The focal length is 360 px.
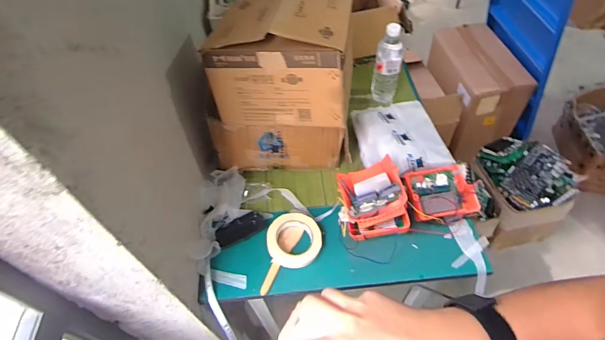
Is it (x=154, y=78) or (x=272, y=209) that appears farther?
(x=272, y=209)

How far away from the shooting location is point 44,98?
36.9 cm

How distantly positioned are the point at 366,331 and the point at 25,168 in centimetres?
34.6

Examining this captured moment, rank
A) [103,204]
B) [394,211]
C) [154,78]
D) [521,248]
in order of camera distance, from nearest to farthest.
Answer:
[103,204]
[154,78]
[394,211]
[521,248]

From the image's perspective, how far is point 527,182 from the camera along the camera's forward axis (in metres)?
1.283

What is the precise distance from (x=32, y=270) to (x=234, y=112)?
428 millimetres

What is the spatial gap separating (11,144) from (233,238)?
53.2 cm

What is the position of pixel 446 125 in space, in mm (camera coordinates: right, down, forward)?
(536, -164, 1343)

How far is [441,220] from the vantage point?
767 millimetres

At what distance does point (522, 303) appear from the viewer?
317 mm

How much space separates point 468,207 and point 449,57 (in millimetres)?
1082

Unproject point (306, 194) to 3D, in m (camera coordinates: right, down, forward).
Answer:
(0.009, 0.059, 0.873)

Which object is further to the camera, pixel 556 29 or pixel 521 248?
pixel 521 248

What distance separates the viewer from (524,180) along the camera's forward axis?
4.233ft

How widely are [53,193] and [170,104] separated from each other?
36.7 centimetres

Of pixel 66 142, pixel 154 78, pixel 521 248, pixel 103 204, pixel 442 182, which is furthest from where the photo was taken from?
pixel 521 248

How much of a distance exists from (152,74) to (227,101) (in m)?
0.155

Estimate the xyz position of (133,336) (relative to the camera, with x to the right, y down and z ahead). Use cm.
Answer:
(-37.5, 36.9, 80.0)

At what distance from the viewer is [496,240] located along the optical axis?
1.420 m

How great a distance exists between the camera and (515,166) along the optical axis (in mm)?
1317

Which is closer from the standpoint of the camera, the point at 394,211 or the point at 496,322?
the point at 496,322

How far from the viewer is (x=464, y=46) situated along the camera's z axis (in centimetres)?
158.5

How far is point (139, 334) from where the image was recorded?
0.813 m
